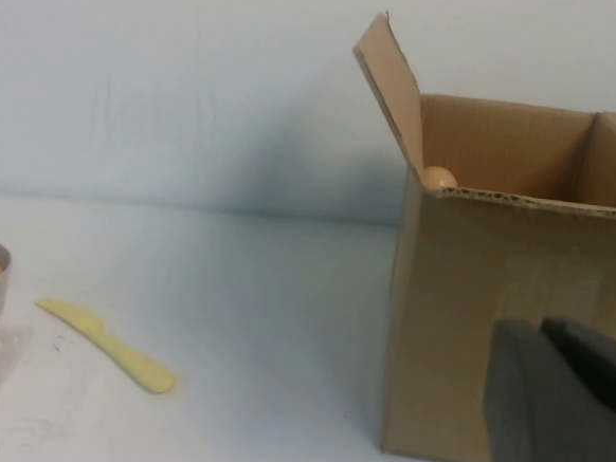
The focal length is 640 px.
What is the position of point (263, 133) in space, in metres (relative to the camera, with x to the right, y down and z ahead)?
(-0.051, -0.111, 0.728)

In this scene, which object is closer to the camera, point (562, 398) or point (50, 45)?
point (562, 398)

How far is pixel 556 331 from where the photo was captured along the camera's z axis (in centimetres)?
10.9

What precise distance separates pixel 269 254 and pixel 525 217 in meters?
0.368

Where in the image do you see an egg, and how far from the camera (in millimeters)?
(438, 178), 599 millimeters

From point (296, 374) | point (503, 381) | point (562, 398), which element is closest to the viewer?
point (562, 398)

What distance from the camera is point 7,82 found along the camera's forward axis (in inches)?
27.28

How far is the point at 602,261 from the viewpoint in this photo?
317 millimetres

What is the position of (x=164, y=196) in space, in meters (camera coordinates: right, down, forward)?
(-0.170, -0.041, 0.755)

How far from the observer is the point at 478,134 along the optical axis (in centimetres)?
60.2

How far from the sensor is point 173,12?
2.194ft

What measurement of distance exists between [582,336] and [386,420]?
30.4 cm

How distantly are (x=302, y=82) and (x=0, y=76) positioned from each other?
12.79 inches

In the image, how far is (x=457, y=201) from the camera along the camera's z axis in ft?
1.053

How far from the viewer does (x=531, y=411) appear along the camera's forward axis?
0.086 metres

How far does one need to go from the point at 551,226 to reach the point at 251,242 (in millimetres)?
403

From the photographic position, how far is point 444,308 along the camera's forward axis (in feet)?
1.147
